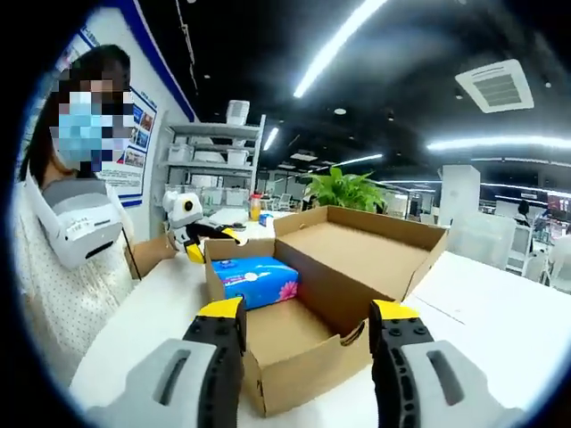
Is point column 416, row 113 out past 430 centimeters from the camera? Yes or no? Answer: No.
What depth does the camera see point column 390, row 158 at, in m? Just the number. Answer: 4.796
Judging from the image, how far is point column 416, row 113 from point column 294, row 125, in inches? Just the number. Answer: 103.9
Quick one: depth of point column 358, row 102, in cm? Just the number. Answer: 263.4
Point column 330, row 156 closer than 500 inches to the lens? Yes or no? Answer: Yes.
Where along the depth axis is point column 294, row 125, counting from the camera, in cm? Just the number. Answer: 395.0
